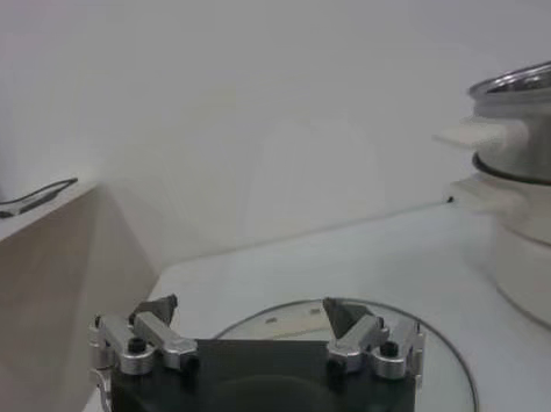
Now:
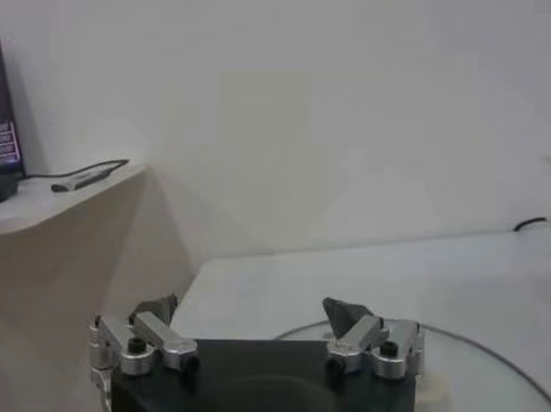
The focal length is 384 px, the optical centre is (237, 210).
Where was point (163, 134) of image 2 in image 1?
[110, 149]
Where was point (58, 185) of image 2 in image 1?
[4, 211]
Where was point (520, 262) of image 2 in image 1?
[449, 232]
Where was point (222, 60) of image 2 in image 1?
[157, 73]
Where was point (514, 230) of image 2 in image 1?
[448, 201]
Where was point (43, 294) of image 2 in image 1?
[14, 318]
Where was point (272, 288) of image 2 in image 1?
[227, 284]
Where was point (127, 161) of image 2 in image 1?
[75, 180]
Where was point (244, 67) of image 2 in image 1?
[179, 78]
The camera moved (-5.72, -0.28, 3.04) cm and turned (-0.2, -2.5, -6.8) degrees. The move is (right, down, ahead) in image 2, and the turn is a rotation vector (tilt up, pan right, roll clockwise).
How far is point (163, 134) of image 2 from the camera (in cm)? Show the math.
In image 1: (110, 149)
Lens distortion: small
Corrected for the turn = (110, 149) rotated by (0.2, 2.5, 6.8) degrees = (136, 135)
Shift in x = 136 - 163 = -27 px
Pixels from centre = 136 - 237 = -101 px
Depth = (focal length × move right - pixels from centre × move ahead) / shift = (384 × (-5.72) - (-101) × 3.04) / (-27) = (-2196.48 - (-307.04)) / (-27) = -1889.44 / (-27) = 70.0 cm
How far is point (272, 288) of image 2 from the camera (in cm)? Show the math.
In image 1: (227, 284)
Lens distortion: small
Corrected for the turn = (227, 284) rotated by (0.2, 2.5, 6.8) degrees = (235, 282)
Shift in x = 235 - 272 = -37 px
Pixels from centre = 235 - 237 = -2 px
Depth = (focal length × move right - pixels from centre × move ahead) / shift = (384 × (-5.72) - (-2) × 3.04) / (-37) = (-2196.48 - (-6.08)) / (-37) = -2190.4 / (-37) = 59.2 cm
